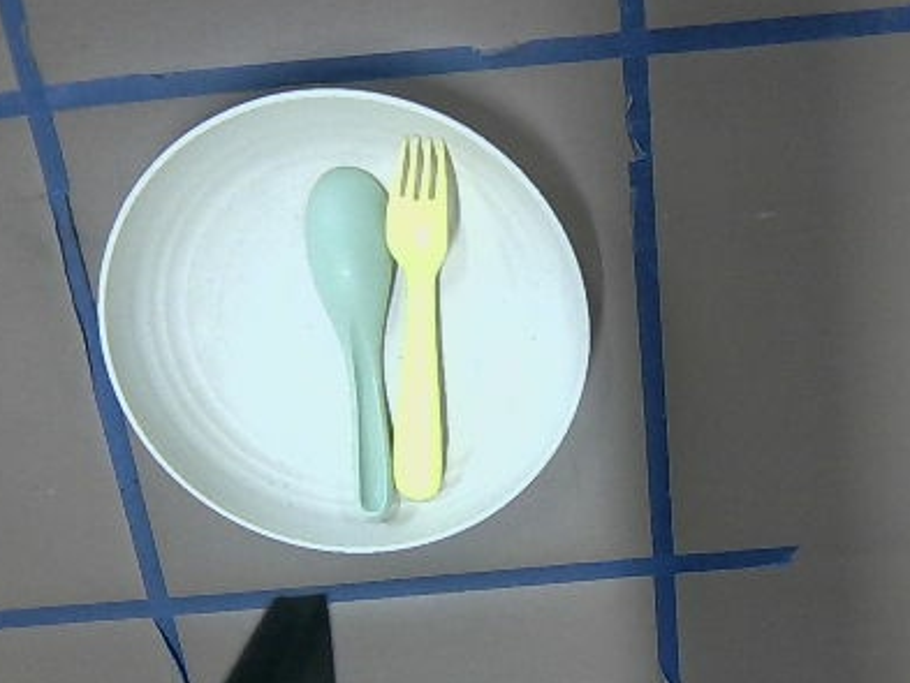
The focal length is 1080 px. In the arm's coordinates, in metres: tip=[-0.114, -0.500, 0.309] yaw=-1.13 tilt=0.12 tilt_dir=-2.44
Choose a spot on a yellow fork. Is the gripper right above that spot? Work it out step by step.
Yellow fork: at (415, 230)
Where the gripper would land: (597, 217)
Offset right in the image ≈ -0.072 m
Offset up in the image ≈ 0.001 m
Image right, in the arm's axes = (cos(yaw), sin(yaw)) = (cos(-1.13), sin(-1.13)) = (0.427, -0.904)
Image up, in the arm's axes = (-sin(yaw), cos(yaw)) = (0.904, 0.427)
Move = offset right · image right + offset up · image up = -0.072 · (0.427, -0.904) + 0.001 · (0.904, 0.427) = (-0.030, 0.066) m
Target = tip + move = (-0.114, -0.500) + (-0.030, 0.066) = (-0.144, -0.434) m
Length of the move = √((-0.030)² + 0.066²) = 0.072 m
Lined up (within 0.02 m)? 0.072 ≥ 0.02, so no
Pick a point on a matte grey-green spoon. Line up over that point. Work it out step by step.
Matte grey-green spoon: at (350, 255)
Where the gripper would land: (597, 217)
Offset right in the image ≈ -0.100 m
Offset up in the image ≈ -0.009 m
Image right, in the arm's axes = (cos(yaw), sin(yaw)) = (cos(-1.13), sin(-1.13)) = (0.427, -0.904)
Image up, in the arm's axes = (-sin(yaw), cos(yaw)) = (0.904, 0.427)
Move = offset right · image right + offset up · image up = -0.100 · (0.427, -0.904) + (-0.009) · (0.904, 0.427) = (-0.051, 0.087) m
Target = tip + move = (-0.114, -0.500) + (-0.051, 0.087) = (-0.165, -0.413) m
Length of the move = √((-0.051)² + 0.087²) = 0.101 m
Lined up to begin with (within 0.02 m)? 0.101 ≥ 0.02, so no
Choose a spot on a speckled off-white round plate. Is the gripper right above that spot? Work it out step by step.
Speckled off-white round plate: at (225, 369)
Where the gripper would land: (597, 217)
Offset right in the image ≈ -0.161 m
Offset up in the image ≈ -0.062 m
Image right, in the arm's axes = (cos(yaw), sin(yaw)) = (cos(-1.13), sin(-1.13)) = (0.427, -0.904)
Image up, in the arm's axes = (-sin(yaw), cos(yaw)) = (0.904, 0.427)
Move = offset right · image right + offset up · image up = -0.161 · (0.427, -0.904) + (-0.062) · (0.904, 0.427) = (-0.125, 0.119) m
Target = tip + move = (-0.114, -0.500) + (-0.125, 0.119) = (-0.239, -0.381) m
Length of the move = √((-0.125)² + 0.119²) = 0.173 m
Lined up (within 0.02 m)? 0.173 ≥ 0.02, so no
